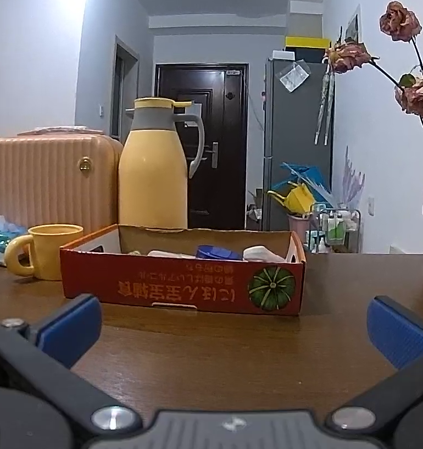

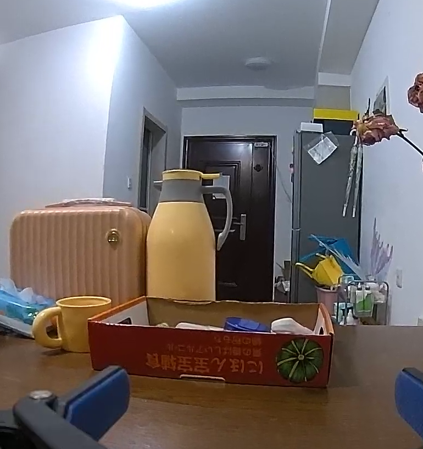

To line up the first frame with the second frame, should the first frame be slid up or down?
down

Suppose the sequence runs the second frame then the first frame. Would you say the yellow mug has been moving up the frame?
yes

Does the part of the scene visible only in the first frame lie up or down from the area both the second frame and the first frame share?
down

